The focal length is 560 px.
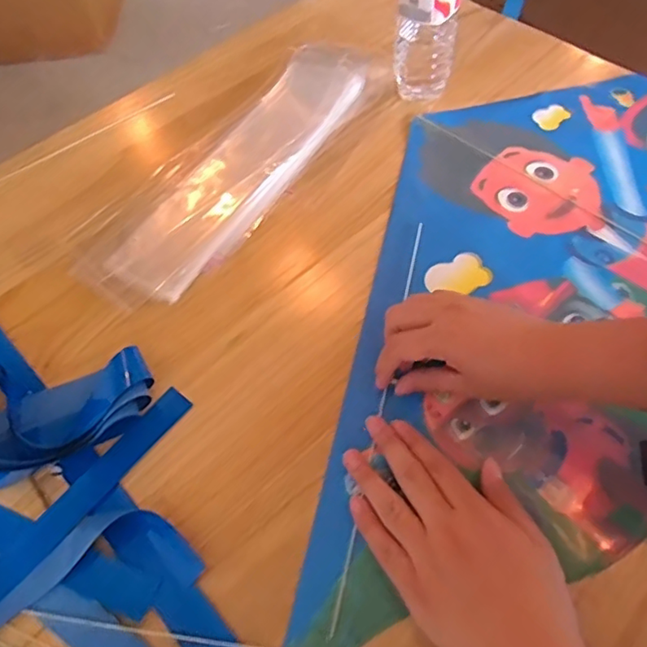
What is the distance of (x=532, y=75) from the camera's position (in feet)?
2.274

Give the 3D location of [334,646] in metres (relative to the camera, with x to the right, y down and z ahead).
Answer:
(0.007, 0.206, 0.393)

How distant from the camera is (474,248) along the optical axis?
547 mm

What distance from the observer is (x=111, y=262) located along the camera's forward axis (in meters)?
0.556

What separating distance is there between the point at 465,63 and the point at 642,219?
302mm

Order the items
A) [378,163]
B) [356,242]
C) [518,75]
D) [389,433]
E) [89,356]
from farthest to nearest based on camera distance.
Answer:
[518,75] → [378,163] → [356,242] → [89,356] → [389,433]

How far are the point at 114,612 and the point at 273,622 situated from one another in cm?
10.9

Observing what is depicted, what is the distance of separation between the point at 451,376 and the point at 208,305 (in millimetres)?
229

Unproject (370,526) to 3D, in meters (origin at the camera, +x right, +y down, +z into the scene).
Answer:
(0.033, 0.141, 0.420)

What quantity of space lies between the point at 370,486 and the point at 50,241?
40.8cm

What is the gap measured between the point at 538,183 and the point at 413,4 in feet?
0.754

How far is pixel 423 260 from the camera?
54.8 centimetres

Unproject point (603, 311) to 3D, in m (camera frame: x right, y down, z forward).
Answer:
(0.248, -0.013, 0.510)

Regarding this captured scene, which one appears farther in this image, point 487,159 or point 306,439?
point 487,159

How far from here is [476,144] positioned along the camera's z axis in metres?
0.627

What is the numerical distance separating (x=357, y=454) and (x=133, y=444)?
0.183 metres

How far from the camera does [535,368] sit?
0.415 m

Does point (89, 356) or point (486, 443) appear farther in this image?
point (89, 356)

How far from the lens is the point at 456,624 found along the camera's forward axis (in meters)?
0.369

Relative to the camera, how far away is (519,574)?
375 mm

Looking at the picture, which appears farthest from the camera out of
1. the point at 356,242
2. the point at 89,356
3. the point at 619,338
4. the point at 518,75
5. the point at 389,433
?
the point at 518,75

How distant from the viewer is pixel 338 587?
409 millimetres

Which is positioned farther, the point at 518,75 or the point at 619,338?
the point at 518,75
